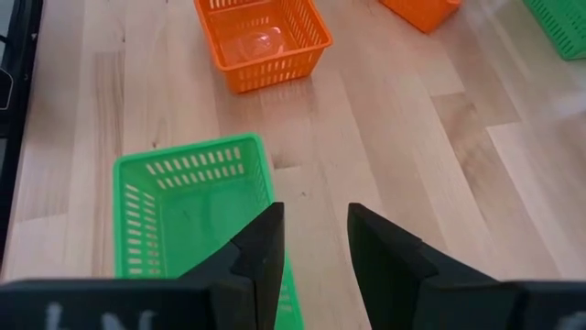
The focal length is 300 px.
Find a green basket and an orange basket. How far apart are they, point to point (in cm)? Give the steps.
Green basket: pixel (194, 189), depth ≈ 27.7 cm
Orange basket: pixel (269, 38), depth ≈ 35.4 cm
Difference across the image ≈ 18.6 cm
Depth difference = 35.4 − 27.7 = 7.7 cm
Straight-line distance = √(difference across the image² + depth difference²) = √(18.6² + 7.7²) = 20.1 cm
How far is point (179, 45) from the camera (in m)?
0.342
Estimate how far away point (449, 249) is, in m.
0.264
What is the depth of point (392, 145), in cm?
30.5
